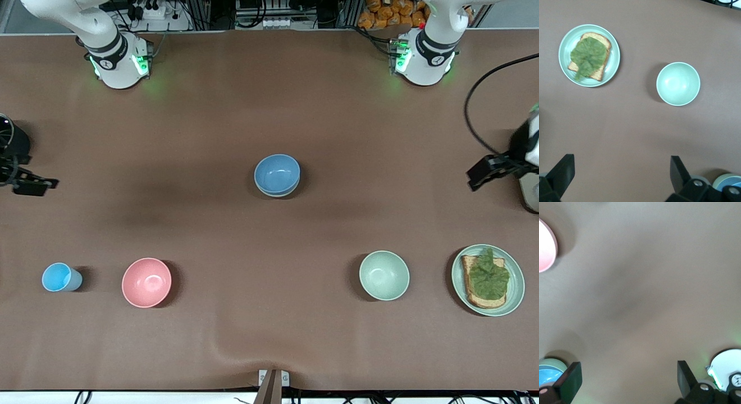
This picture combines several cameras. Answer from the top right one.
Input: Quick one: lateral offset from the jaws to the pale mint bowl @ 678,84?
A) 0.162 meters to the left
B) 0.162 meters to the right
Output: B)
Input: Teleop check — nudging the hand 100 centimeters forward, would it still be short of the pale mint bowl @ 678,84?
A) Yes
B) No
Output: B)
